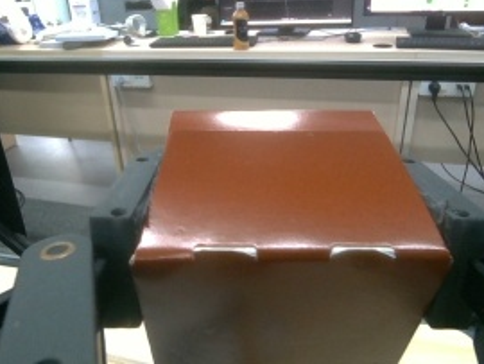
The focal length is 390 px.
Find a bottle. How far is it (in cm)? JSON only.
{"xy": [241, 17], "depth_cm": 136.1}
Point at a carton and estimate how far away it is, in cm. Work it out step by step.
Location: (291, 260)
Edges: (142, 237), (440, 237)
Size in the image = 440 − 142 = 298 px
True size ≈ 5.2 cm
Depth = focal length × true size ÷ size in the image = 390 × 5.2 ÷ 298 = 6.8 cm
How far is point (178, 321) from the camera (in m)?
0.074
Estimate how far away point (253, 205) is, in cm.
7.5
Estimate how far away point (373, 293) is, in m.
0.071
